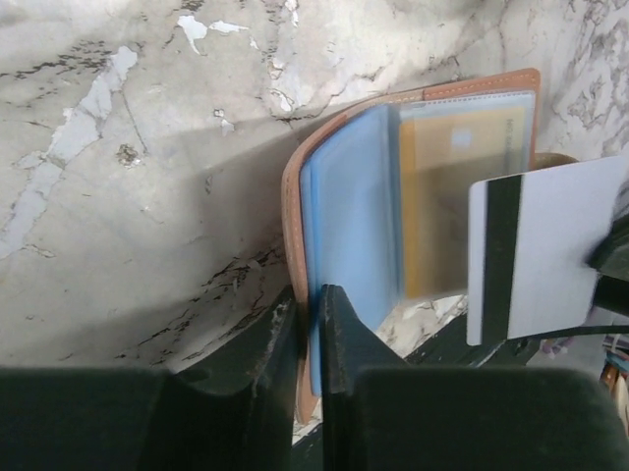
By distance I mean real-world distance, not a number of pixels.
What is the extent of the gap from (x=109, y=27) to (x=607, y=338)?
802mm

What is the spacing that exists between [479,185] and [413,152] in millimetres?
38

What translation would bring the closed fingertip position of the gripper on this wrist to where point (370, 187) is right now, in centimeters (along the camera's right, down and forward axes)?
(2.2, -3.9, 1.7)

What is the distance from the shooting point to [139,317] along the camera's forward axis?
0.130 meters

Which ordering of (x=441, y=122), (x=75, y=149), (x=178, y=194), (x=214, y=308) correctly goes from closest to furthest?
(x=75, y=149)
(x=178, y=194)
(x=214, y=308)
(x=441, y=122)

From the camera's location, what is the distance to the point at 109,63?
106mm

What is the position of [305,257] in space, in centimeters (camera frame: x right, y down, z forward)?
(-0.3, 0.7, 13.2)

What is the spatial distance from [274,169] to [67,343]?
81 mm

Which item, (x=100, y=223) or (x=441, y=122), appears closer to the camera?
(x=100, y=223)

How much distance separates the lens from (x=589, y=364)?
63.0cm

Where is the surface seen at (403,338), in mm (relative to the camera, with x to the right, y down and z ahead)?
(51, 58, 239)

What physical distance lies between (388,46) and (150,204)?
10.9 cm

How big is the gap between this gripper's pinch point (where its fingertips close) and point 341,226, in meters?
0.026

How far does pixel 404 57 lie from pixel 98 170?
0.412 ft

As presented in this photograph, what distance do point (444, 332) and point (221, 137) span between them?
203 mm

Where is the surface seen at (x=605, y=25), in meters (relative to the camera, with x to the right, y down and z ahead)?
(0.221, -0.160, 0.310)

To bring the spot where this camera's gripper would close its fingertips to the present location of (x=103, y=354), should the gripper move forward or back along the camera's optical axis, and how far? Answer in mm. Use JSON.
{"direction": "back", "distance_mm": 23}

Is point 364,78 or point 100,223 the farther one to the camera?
point 364,78

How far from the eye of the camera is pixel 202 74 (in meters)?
0.122

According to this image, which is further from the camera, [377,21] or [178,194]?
[377,21]

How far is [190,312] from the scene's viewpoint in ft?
0.463

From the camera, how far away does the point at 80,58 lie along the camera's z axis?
10.2cm

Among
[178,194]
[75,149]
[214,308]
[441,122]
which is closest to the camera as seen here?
[75,149]

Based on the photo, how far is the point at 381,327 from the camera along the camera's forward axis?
0.724 ft

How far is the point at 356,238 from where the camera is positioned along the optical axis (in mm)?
164

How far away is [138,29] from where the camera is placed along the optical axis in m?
0.108

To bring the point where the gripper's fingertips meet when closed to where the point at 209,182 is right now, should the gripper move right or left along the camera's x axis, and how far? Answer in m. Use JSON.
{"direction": "left", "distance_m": 0.032}
